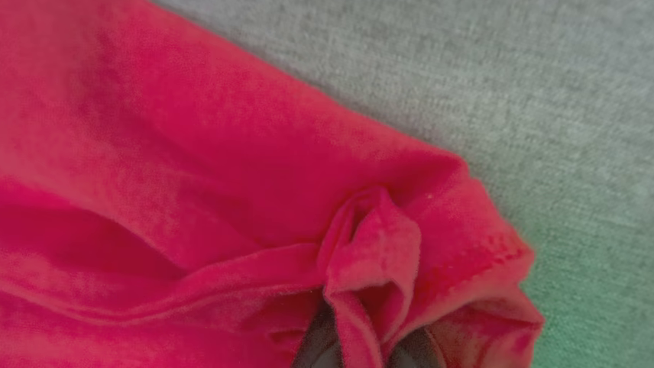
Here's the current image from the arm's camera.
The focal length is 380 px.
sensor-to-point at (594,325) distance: 8.3 centimeters
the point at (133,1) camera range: 8.4 centimeters
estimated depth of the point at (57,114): 8.9 centimeters
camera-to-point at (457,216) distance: 7.7 centimeters
